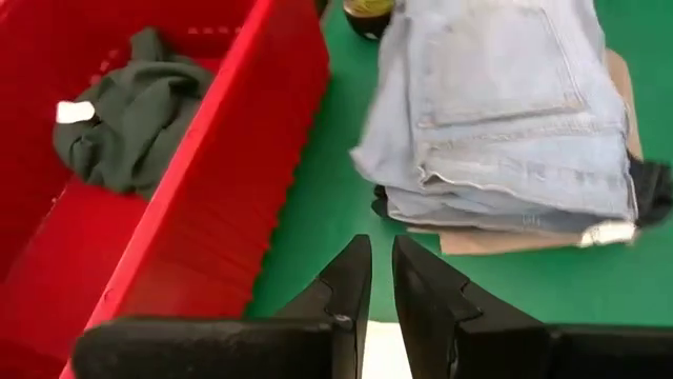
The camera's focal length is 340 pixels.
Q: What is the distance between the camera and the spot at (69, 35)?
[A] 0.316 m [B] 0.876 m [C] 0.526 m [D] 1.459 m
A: C
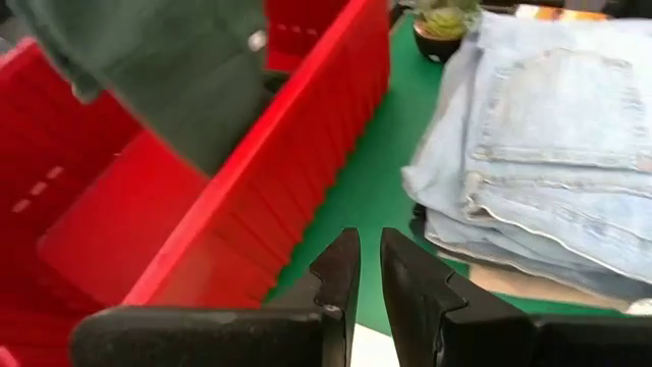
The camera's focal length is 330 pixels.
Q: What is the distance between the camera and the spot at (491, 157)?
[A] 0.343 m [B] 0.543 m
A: A
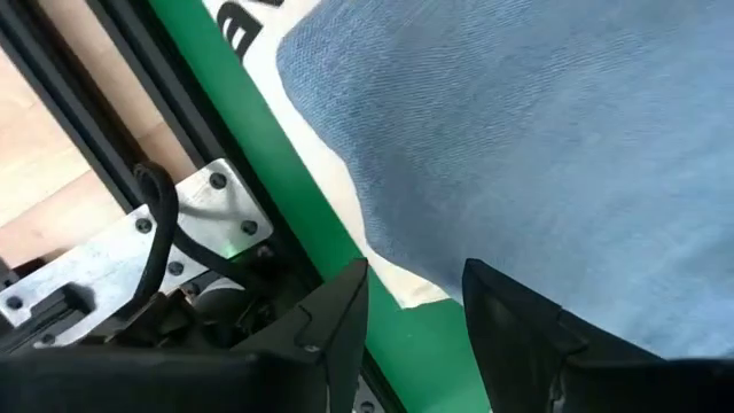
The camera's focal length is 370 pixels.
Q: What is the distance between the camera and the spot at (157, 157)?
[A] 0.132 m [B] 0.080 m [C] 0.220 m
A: C
